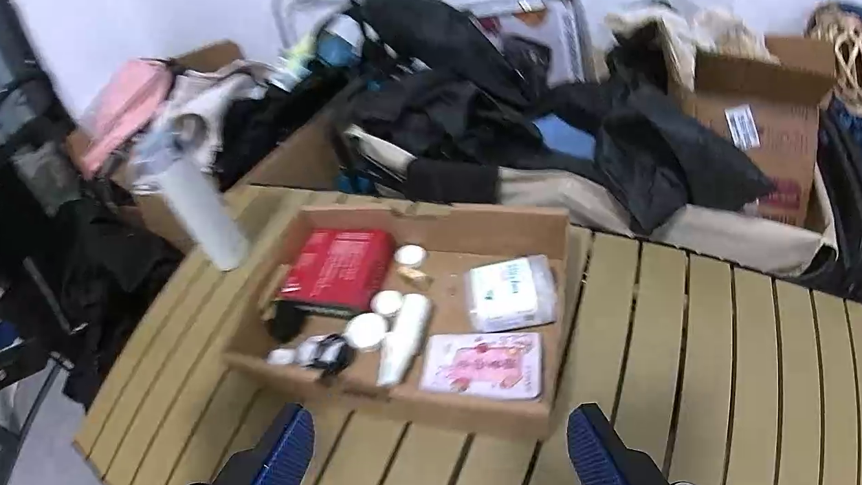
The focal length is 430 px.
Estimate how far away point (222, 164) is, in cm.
68.5
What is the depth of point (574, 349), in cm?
39.3
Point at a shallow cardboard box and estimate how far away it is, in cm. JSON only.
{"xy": [394, 398], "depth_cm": 33.0}
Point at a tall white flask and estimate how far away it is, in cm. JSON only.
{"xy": [201, 216], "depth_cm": 48.4}
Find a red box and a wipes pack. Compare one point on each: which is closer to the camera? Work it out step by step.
Red box: pixel (339, 265), depth: about 46.1 cm
Wipes pack: pixel (511, 289), depth: about 38.8 cm
Depths: 38.8 < 46.1
Closer to the camera: wipes pack
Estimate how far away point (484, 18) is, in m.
0.72
